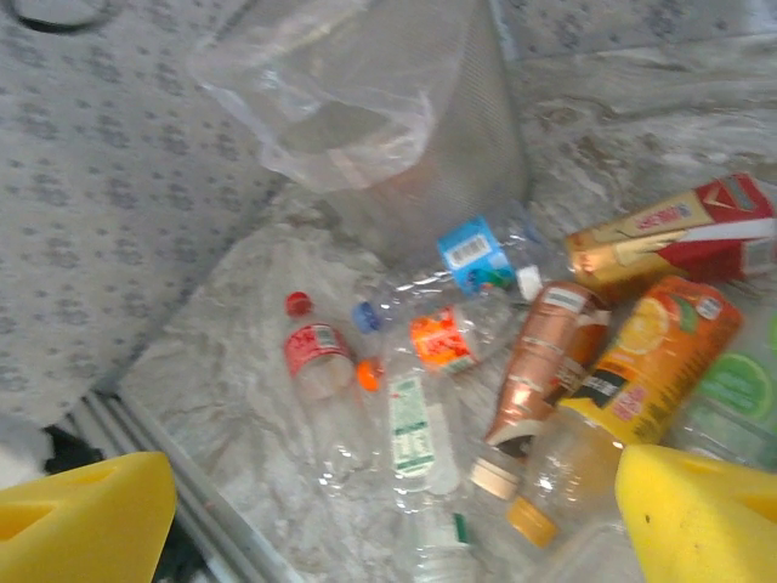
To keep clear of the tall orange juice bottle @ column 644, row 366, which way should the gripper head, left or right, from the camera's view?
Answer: Left
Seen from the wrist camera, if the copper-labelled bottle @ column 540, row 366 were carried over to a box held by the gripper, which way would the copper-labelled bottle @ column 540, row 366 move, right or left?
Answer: Left
